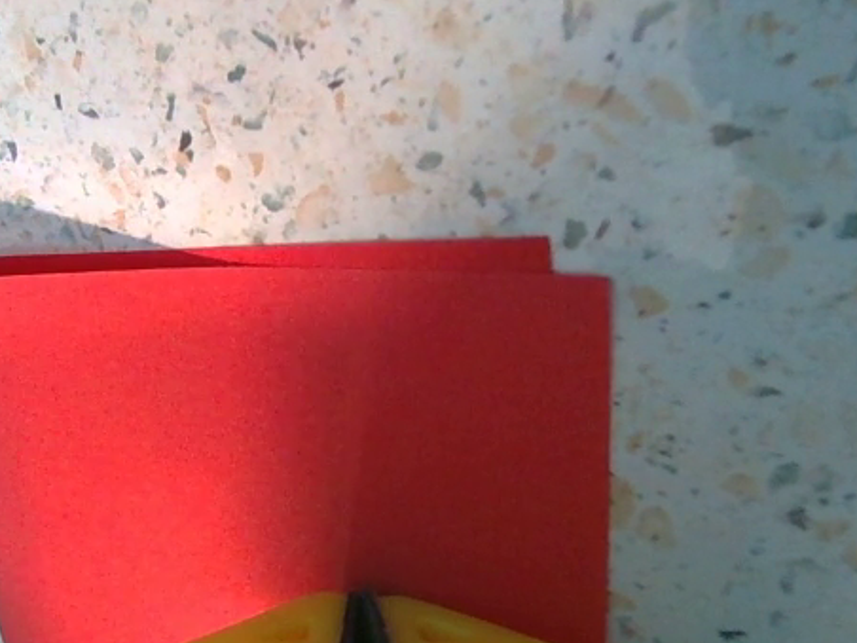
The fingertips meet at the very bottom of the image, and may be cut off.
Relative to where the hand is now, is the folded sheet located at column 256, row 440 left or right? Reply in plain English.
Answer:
Relative to the gripper, the folded sheet located at column 256, row 440 is on the left.
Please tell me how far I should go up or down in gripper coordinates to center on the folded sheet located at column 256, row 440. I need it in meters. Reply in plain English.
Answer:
The up/down move of the end effector in its own frame that lines it up with the folded sheet located at column 256, row 440 is 0.023 m up.
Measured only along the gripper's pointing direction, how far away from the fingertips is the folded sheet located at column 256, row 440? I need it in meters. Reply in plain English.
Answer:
For the fingertips to be even with the folded sheet located at column 256, row 440, the arm must advance 0.007 m.
